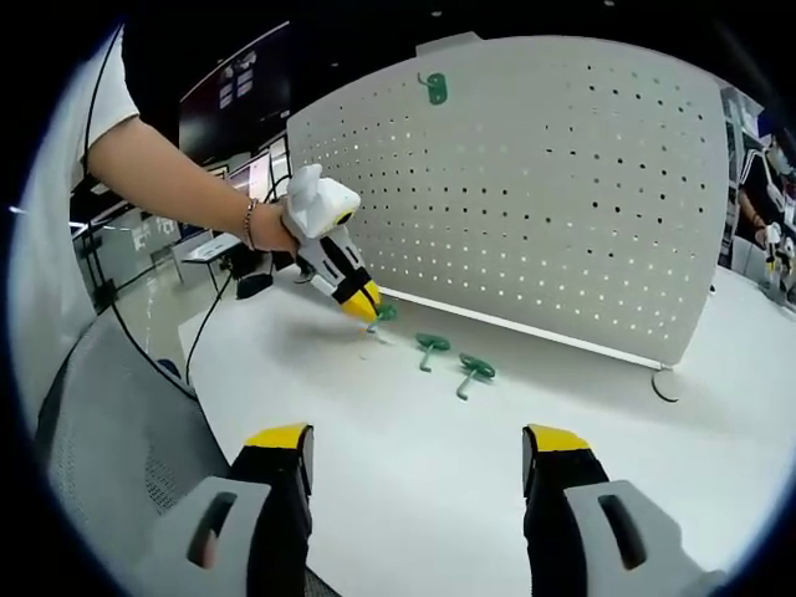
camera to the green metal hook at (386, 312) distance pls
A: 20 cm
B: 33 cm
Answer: B
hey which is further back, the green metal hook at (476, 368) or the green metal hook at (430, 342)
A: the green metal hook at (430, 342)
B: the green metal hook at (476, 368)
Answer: A
